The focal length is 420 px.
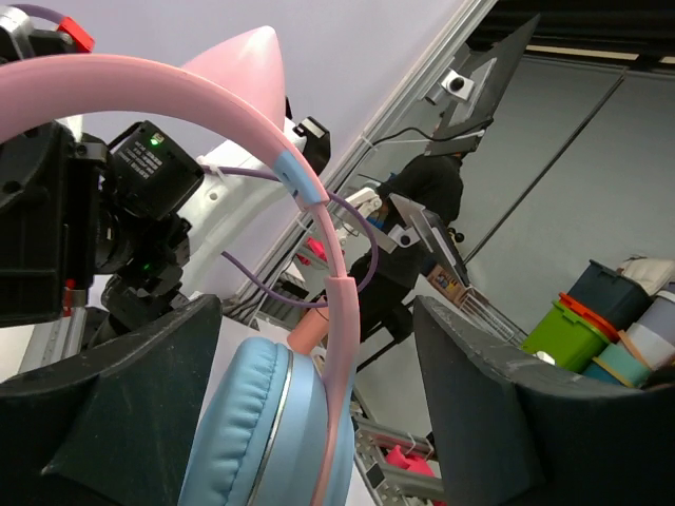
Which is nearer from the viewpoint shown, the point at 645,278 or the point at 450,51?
the point at 450,51

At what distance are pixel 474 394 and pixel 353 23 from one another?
0.725m

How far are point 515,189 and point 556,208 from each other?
30.7 cm

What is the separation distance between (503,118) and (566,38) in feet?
1.889

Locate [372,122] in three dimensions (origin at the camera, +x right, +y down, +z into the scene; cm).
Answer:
(8.1, -25.3, 77.9)

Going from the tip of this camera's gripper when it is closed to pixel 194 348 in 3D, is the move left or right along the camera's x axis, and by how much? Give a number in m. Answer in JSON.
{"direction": "left", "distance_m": 0.035}

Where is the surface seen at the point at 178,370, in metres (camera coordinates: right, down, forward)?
(-0.041, 0.031, 0.112)

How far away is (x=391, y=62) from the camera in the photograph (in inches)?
29.32

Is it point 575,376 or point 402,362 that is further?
point 402,362

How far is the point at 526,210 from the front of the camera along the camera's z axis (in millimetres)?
2467

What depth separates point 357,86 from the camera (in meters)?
0.742

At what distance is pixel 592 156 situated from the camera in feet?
7.618

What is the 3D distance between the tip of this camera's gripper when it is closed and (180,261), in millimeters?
273

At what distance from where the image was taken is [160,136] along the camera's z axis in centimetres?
29.0

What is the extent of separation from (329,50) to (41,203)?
1.972ft

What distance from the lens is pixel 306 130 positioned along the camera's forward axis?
1.498 ft

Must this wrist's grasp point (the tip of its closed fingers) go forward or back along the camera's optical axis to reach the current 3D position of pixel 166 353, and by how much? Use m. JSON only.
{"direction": "back", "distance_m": 0.046}

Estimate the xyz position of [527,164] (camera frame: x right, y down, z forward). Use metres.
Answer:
(1.246, -0.579, 2.586)

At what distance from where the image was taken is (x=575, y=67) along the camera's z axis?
2.645 meters

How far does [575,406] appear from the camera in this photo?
49 millimetres

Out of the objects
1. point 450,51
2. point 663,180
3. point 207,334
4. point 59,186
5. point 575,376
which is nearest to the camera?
point 575,376

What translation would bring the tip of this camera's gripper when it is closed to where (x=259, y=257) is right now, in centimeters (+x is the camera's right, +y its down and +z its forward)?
(-13.6, -1.5, 69.4)

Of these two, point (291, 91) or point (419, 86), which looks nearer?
point (291, 91)

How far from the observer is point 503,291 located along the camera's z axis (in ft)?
7.690

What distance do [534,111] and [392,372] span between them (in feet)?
6.414

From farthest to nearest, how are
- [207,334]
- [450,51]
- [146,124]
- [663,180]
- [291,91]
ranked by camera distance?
[663,180] > [450,51] > [291,91] > [146,124] > [207,334]

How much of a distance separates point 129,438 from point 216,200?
347 mm
